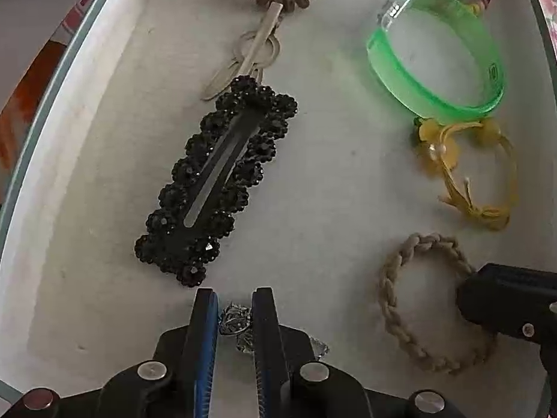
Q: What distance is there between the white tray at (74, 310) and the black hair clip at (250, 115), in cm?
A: 10.0 centimetres
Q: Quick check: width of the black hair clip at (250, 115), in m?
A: 0.028 metres
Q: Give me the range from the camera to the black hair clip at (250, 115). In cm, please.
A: 13.6 centimetres
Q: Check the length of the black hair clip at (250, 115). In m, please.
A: 0.078 metres
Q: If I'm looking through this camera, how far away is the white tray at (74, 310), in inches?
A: 5.1 inches
